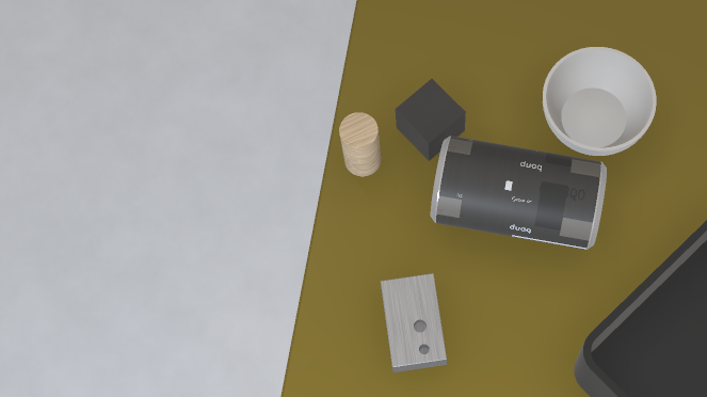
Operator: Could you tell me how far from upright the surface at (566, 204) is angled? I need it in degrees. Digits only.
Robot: 66
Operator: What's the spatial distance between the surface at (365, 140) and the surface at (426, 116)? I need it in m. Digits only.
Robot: 0.057
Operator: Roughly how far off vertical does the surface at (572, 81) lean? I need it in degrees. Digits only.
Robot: 31
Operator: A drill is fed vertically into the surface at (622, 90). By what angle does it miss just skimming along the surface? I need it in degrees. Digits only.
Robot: 33
